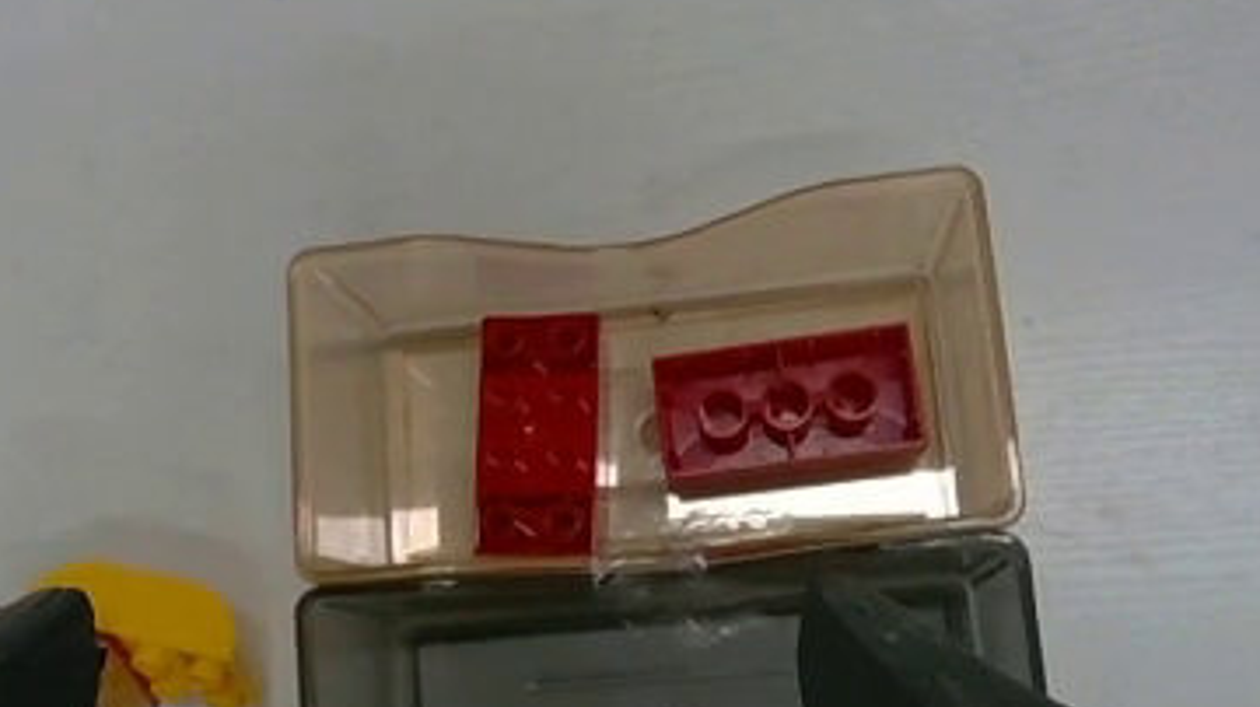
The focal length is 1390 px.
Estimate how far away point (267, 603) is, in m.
0.38
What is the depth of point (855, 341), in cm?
34.0
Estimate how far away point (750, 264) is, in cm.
35.0
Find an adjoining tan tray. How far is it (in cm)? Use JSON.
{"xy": [862, 250], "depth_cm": 34.0}
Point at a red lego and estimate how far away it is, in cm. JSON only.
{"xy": [810, 407], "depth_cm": 34.0}
